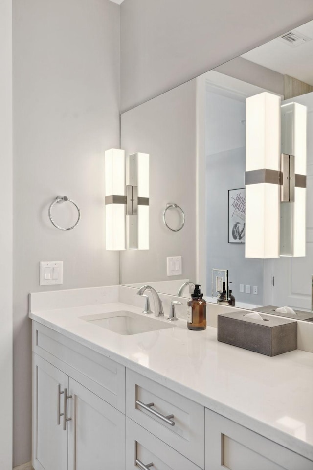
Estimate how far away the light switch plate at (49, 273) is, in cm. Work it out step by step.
Edges: (51, 261), (51, 285)
Real size ≈ 12.9 cm
Size in the image = 285 − 261 = 24 px
Focal length ≈ 370 px
Depth = focal length × real size ÷ size in the image = 370 × 12.9 ÷ 24 = 198.9 cm
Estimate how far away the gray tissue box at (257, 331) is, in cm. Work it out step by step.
Edges: (217, 327), (297, 341)
Real size ≈ 26.8 cm
Size in the image = √((297 − 217)² + (341 − 327)²) = 81 px
Depth = focal length × real size ÷ size in the image = 370 × 26.8 ÷ 81 = 122.4 cm
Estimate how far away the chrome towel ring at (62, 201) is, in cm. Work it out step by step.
Edges: (64, 196), (64, 231)
Real size ≈ 18.8 cm
Size in the image = 231 − 196 = 35 px
Depth = focal length × real size ÷ size in the image = 370 × 18.8 ÷ 35 = 198.7 cm
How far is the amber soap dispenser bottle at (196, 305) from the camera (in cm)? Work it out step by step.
Edges: (196, 284), (196, 331)
Real size ≈ 19.0 cm
Size in the image = 331 − 284 = 47 px
Depth = focal length × real size ÷ size in the image = 370 × 19.0 ÷ 47 = 149.6 cm
